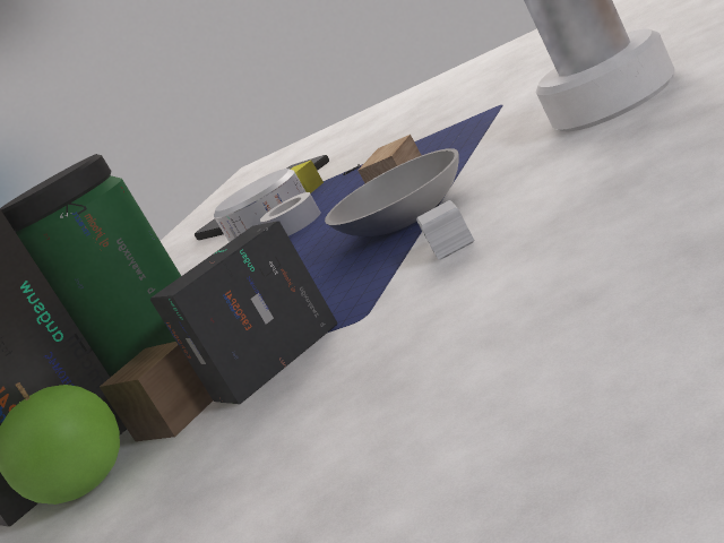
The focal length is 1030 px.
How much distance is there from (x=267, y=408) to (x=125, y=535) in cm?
9.7

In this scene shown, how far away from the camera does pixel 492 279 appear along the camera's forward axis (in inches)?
21.13

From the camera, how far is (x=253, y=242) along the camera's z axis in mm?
567

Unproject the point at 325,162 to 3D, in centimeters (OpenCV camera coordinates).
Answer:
(-3.9, -11.5, 108.8)

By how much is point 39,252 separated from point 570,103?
36.0 cm

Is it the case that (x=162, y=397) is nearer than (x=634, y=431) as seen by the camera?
No

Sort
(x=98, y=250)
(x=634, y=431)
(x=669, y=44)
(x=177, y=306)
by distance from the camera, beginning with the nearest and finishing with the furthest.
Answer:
(x=634, y=431) < (x=177, y=306) < (x=98, y=250) < (x=669, y=44)

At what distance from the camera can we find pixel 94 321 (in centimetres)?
60.6

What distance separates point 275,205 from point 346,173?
3.67 inches

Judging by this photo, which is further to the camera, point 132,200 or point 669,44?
point 669,44

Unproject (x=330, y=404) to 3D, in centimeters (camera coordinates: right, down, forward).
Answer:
(-1.5, 6.4, 49.5)

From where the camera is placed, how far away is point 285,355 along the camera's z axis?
574 millimetres

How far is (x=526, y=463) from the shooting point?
36.0 centimetres

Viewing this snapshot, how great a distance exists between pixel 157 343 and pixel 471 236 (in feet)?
0.643

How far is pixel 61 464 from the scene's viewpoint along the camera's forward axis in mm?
522

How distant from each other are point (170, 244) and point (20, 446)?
0.613 meters

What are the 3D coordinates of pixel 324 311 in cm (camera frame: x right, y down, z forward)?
(-2.2, 2.3, 59.0)

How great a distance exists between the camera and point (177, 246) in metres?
1.096

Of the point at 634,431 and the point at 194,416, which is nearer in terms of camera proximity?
the point at 634,431

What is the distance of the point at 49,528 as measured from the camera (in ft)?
1.749

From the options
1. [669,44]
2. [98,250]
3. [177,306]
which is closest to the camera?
[177,306]

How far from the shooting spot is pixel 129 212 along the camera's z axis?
0.614 metres

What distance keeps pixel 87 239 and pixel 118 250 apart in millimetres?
19
